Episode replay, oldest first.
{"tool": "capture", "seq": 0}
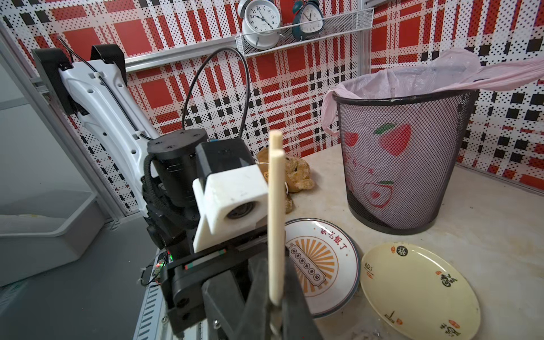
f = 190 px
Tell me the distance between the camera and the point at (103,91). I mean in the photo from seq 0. 26.5 centimeters
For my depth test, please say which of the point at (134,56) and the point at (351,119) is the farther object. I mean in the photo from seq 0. the point at (134,56)
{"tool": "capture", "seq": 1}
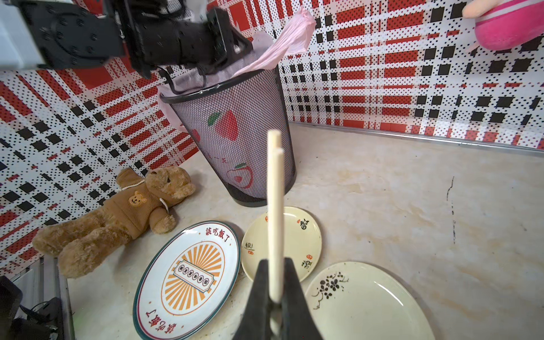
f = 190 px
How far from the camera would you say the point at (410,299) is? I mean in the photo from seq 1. 24.6 centimeters
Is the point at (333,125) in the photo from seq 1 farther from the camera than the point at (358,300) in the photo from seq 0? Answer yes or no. yes
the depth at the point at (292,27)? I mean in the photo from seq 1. 20.6 centimeters
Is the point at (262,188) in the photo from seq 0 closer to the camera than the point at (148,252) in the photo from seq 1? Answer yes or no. yes
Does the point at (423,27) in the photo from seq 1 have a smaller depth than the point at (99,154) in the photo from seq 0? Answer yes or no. yes
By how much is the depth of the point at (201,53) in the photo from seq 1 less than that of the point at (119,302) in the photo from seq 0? 8.8 centimeters
